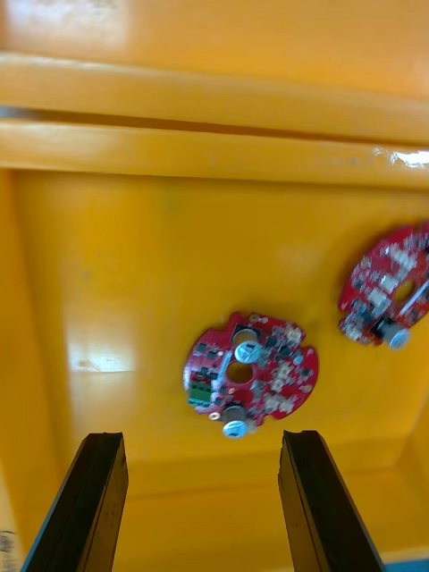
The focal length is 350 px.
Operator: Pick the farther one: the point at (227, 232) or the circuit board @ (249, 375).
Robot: the circuit board @ (249, 375)
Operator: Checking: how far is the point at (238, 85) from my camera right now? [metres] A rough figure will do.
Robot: 0.11 metres
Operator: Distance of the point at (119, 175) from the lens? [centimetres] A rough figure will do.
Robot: 18 centimetres
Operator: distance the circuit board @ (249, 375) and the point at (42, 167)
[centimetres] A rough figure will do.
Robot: 19 centimetres
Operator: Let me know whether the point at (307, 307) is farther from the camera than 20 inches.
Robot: no
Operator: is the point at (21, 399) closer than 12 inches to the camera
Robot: yes
